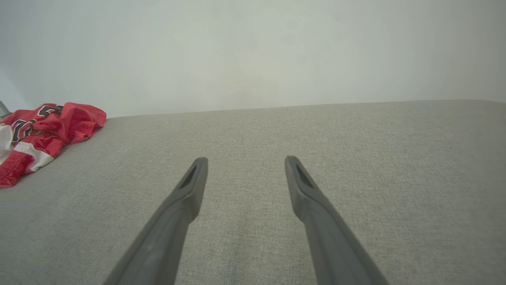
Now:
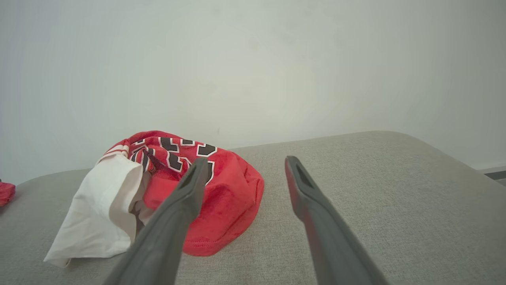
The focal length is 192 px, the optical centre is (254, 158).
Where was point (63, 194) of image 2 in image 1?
[122, 136]
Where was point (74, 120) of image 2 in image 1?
[129, 65]
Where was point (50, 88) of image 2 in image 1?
[106, 30]
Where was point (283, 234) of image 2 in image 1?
[383, 207]
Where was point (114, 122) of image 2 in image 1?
[167, 70]
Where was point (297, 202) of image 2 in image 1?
on the gripper
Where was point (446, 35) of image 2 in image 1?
out of view
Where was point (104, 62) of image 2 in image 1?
out of view
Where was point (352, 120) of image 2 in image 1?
[443, 84]
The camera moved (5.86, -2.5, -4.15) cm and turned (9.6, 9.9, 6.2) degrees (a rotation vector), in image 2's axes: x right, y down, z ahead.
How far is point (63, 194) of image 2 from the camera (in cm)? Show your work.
Match in image 1: (122, 136)
Lens distortion: too large to triangulate
Estimated depth ≈ 37.0 cm
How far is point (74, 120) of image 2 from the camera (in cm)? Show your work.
Match in image 1: (129, 65)
Lens distortion: too large to triangulate
Estimated depth ≈ 60.7 cm
